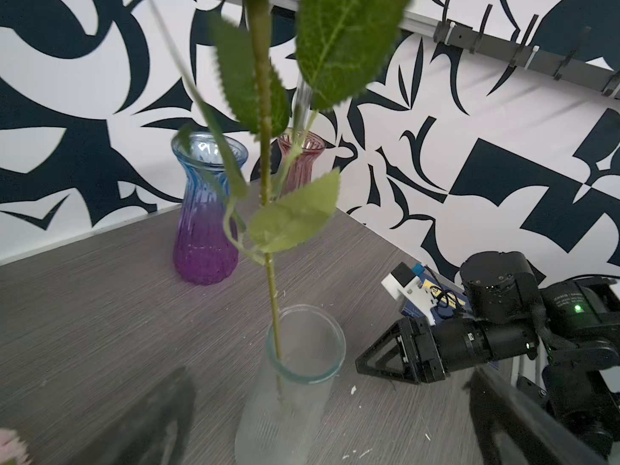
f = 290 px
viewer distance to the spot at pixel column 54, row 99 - 44cm
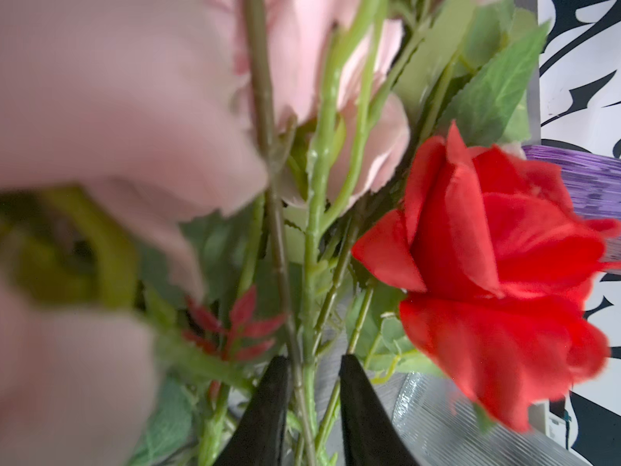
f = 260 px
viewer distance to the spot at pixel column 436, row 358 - 8cm
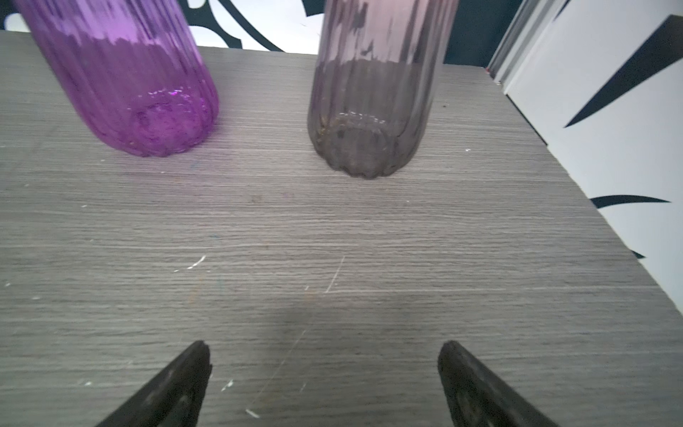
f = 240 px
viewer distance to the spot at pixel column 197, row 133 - 21cm
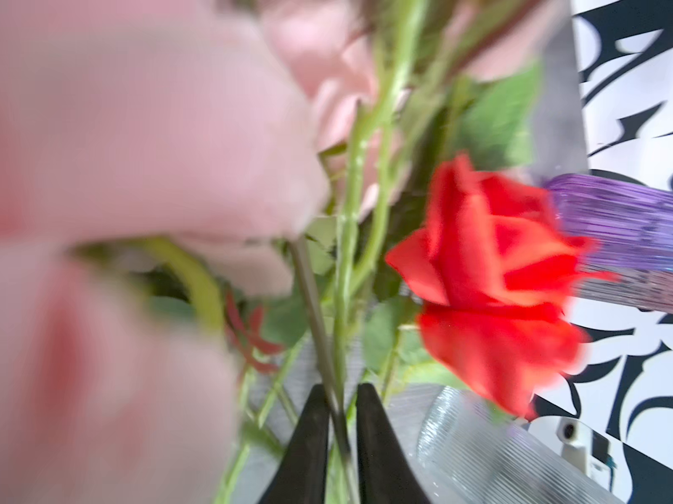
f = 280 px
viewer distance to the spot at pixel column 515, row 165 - 13cm
